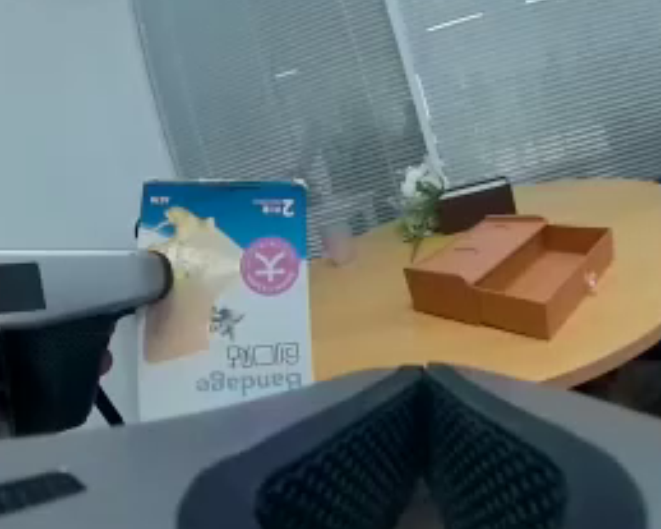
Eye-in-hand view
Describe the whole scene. A rounded wooden table stands in front of windows with horizontal blinds. On it are a brown box with an open drawer, white flowers with green leaves, and a dark object behind them. Dark gripper jaws fill the bottom edge, and a blue and white carton is upright at the left by a grey and black device.
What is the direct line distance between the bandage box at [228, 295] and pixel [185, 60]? around 164.8 centimeters
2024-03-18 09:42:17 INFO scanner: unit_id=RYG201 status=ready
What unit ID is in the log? The unit ID in the log is RYG201.
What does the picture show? A robot gripper's view of a wooden table with a brown drawer box on it, and a printed carton in front of another gripper-like part at the left.
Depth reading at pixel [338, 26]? around 123.3 centimeters
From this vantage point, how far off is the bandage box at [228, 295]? around 20.4 centimeters
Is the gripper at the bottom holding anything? No, the jaws at the bottom look closed with nothing visible between them.
